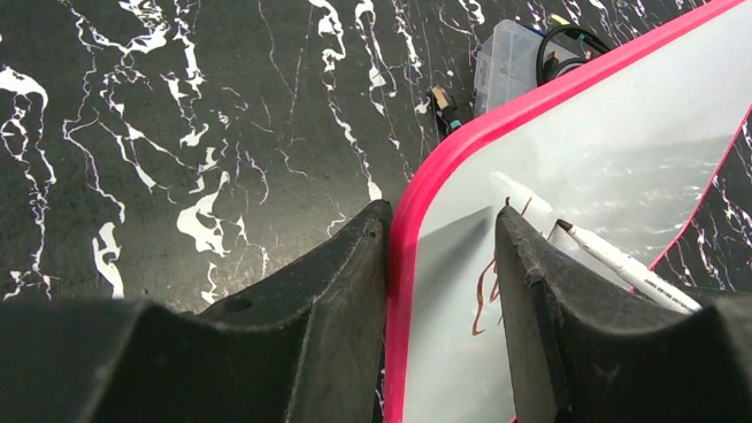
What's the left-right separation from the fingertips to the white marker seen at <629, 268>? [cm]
Lining my fingers up with the white marker seen at <629, 268> takes a sideways move of 7.6 centimetres to the right.
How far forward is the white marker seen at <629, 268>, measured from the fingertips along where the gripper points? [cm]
The gripper's remaining advance to be level with the white marker seen at <629, 268> is 1.2 centimetres.
